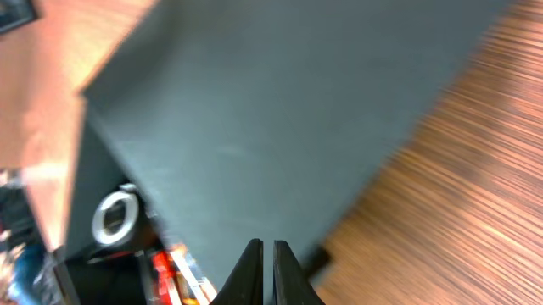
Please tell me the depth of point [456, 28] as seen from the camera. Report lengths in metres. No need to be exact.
I'd say 0.11 m.
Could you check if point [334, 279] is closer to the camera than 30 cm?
yep
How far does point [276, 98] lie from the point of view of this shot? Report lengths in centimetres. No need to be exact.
It's roughly 13 cm from the lens.
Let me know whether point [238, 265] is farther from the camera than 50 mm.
yep
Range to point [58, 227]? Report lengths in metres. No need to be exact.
Approximately 0.55 m.
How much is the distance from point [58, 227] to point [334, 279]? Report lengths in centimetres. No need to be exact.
I'd say 60 cm.
